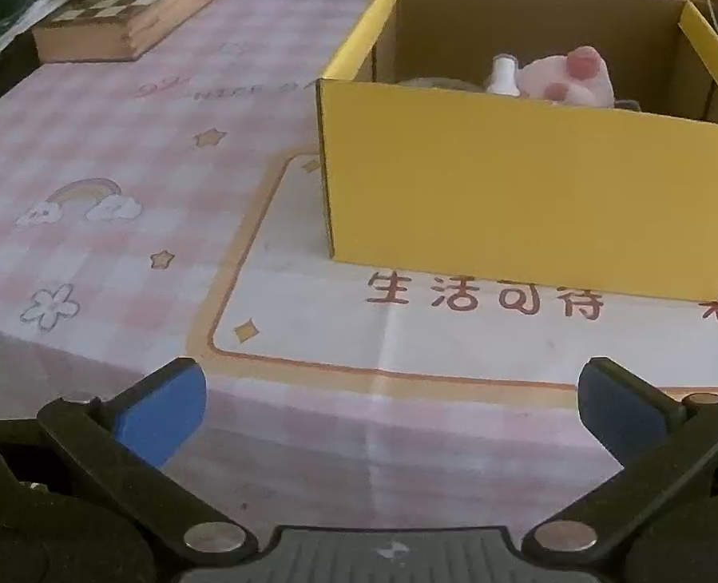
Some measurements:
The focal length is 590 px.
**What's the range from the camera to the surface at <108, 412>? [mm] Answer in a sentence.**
Along the camera's viewing axis, the surface at <108, 412> is 95 mm out.

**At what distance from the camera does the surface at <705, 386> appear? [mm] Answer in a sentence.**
From the viewpoint of this photo, the surface at <705, 386> is 280 mm away.

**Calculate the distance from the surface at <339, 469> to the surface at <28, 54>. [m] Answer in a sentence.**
Taking depth into account, the surface at <339, 469> and the surface at <28, 54> are 0.613 m apart.

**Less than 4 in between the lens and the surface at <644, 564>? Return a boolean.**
true

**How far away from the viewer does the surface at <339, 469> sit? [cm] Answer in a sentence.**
The distance between the lens and the surface at <339, 469> is 31.0 cm.

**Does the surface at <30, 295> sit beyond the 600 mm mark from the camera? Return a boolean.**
false

